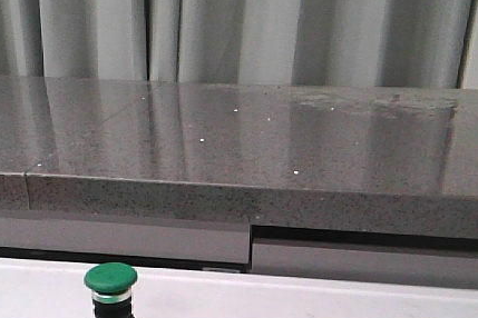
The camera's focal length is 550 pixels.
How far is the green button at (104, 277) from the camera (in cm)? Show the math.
Physical size ≈ 3.6 cm
Edge pixels: (85, 277), (136, 277)
Size in pixels = 136 − 85 = 51 px
Depth = focal length × physical size / size in pixels = 550 × 3.6 / 51 = 38.8 cm
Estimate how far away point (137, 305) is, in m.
0.505
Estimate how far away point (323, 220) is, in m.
0.516
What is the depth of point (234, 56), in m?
0.957
